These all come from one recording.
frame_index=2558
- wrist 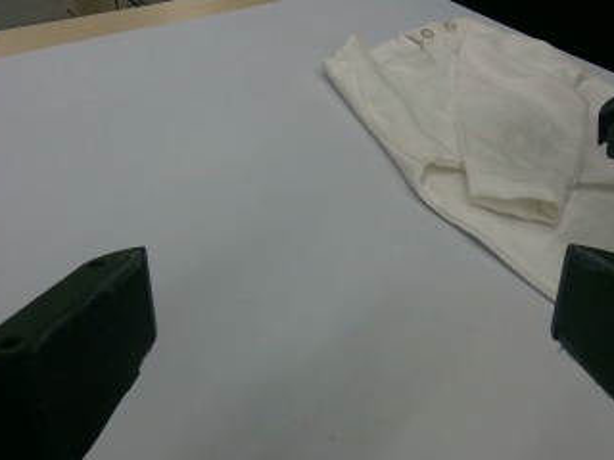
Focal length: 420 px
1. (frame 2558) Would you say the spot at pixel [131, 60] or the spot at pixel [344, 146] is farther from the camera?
The spot at pixel [131, 60].
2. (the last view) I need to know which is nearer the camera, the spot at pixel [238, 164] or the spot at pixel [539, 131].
The spot at pixel [238, 164].
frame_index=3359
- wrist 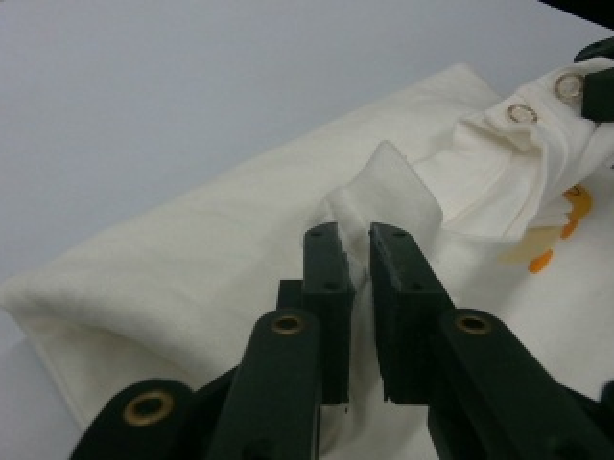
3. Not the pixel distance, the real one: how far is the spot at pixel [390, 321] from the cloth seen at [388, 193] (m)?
0.076 m.
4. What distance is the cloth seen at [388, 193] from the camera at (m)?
0.147 m.
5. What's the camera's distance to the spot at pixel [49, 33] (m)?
0.275 m.
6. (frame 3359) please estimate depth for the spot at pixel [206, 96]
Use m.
0.249 m.
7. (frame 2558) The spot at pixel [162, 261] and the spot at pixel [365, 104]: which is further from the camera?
The spot at pixel [365, 104].
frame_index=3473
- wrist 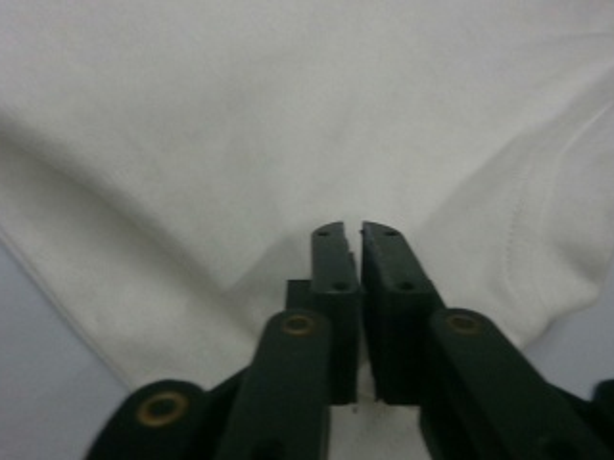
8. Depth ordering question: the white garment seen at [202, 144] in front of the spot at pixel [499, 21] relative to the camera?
Yes.
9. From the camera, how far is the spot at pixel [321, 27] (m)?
0.153 m.
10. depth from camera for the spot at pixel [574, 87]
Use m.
0.161 m.
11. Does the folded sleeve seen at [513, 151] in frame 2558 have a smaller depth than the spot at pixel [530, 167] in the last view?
No.
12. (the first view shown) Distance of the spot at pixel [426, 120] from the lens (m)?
0.303 m.
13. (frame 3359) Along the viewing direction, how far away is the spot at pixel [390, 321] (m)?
0.080 m.
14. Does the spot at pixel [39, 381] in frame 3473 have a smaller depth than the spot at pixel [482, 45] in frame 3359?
Yes.
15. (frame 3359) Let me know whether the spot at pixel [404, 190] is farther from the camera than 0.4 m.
No.
